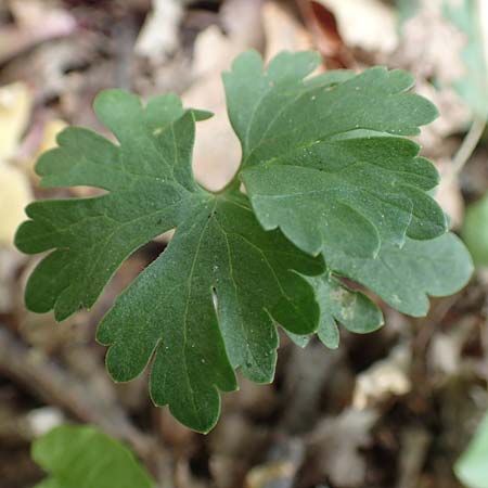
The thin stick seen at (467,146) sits 7.8 in from the camera.
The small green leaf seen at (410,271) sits 5.5 in from the camera.
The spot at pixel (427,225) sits 4.9 in from the camera.
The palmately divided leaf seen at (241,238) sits 5.0 in from the camera.
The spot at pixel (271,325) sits 4.9 in from the camera.
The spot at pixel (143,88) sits 8.3 in from the camera.
